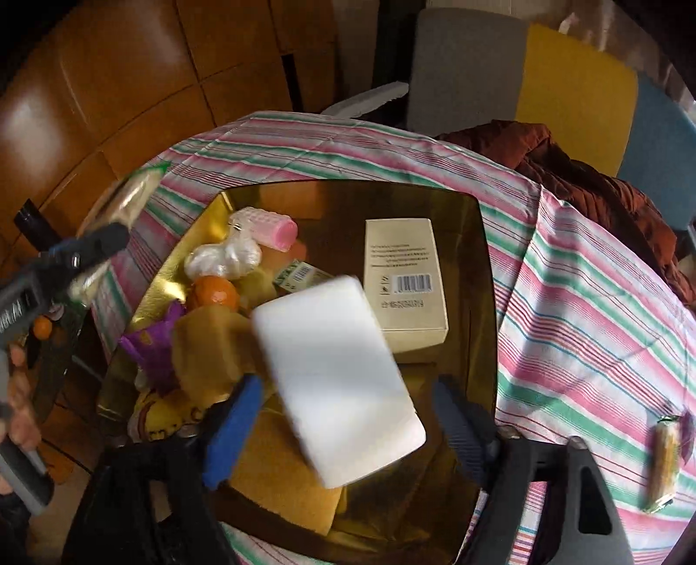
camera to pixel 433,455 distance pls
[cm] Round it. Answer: 16
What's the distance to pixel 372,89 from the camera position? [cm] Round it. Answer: 64
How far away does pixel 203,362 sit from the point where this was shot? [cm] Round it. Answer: 12
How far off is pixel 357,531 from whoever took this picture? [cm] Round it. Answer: 13
